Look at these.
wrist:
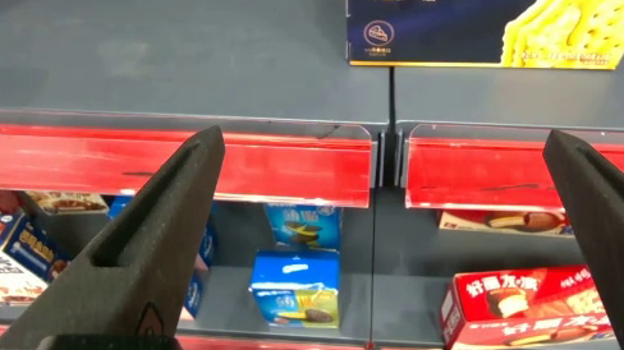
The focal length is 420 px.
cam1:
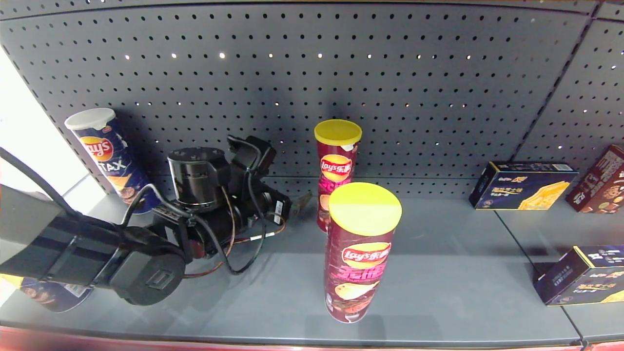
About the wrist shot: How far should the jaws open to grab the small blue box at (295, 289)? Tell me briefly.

The breadth of the small blue box at (295, 289) is about 0.097 m.

